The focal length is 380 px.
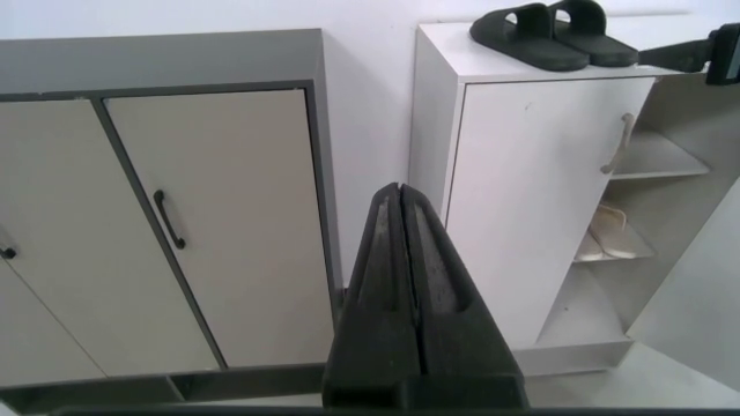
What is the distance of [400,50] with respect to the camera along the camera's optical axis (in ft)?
2.269

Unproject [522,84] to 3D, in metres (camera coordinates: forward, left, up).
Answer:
(0.466, -0.191, 0.161)

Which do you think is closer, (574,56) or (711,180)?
(574,56)

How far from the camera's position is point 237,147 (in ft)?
1.616

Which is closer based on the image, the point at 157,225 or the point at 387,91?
the point at 157,225

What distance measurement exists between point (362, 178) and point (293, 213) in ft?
1.048

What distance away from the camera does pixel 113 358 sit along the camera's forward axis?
750 mm

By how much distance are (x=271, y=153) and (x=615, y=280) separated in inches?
33.67

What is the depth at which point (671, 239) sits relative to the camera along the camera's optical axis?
0.727 meters

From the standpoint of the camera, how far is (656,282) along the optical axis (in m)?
0.765

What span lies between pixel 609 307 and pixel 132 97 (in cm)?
105.1

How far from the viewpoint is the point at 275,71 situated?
0.472 meters

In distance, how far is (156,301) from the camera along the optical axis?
657 millimetres

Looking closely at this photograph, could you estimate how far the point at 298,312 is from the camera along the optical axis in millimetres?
708

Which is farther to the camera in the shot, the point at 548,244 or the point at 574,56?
the point at 548,244

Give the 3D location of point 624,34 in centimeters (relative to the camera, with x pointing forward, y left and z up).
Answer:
(58.8, -40.5, 28.4)

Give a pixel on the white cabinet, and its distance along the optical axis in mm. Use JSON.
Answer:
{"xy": [526, 220], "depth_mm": 605}

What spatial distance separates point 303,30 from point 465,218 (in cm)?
42.1
